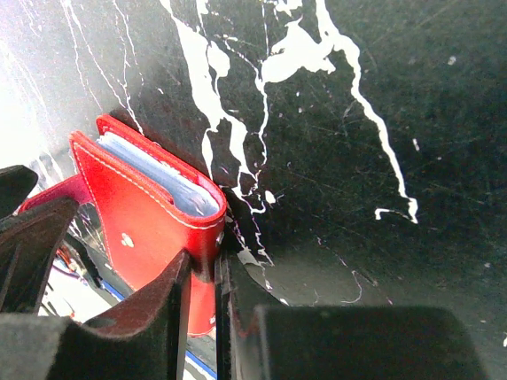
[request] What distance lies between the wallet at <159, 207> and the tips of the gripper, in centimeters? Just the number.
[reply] 3.3
